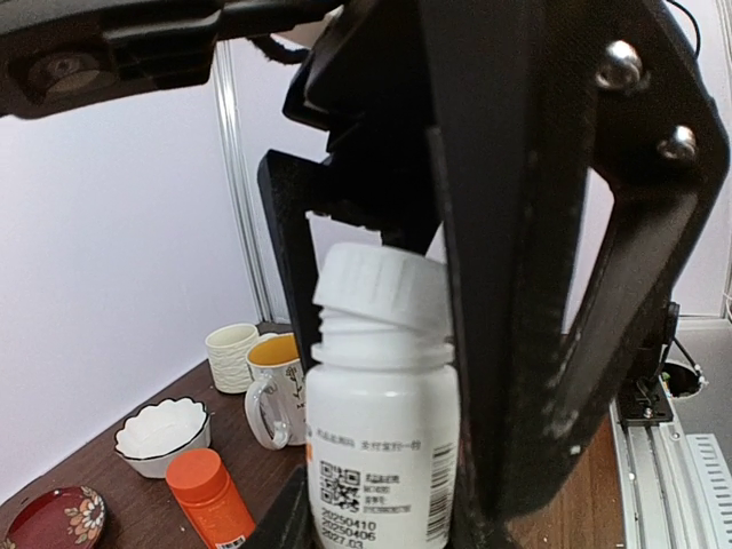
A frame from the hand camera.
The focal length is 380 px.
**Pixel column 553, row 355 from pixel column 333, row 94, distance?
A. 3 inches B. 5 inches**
A.

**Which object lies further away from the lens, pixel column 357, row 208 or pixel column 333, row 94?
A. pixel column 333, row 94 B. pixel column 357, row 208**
B.

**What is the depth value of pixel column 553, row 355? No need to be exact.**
2 inches

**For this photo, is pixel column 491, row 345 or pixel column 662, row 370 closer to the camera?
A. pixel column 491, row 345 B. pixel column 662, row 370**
A.

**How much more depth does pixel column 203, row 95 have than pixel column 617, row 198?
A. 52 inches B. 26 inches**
B.

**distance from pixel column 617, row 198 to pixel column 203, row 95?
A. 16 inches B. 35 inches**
B.

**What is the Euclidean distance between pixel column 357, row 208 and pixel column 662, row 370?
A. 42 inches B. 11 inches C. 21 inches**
C.

